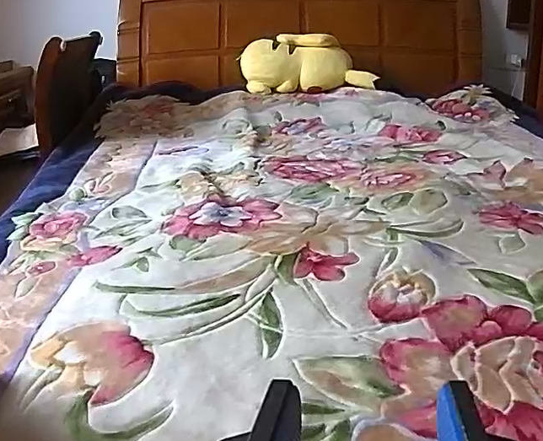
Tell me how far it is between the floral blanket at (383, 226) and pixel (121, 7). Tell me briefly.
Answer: About 4.8 feet apart.
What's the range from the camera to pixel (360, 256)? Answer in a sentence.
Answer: The depth is 2.4 feet.
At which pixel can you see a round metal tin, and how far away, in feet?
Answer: I can't spot any round metal tin.
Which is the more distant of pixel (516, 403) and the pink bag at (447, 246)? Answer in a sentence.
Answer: I can't answer that: there isn't a pink bag in the photo.
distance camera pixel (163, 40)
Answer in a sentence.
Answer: I'd estimate 5.9 feet.
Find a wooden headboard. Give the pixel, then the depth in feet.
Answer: (298, 24), 6.0 feet
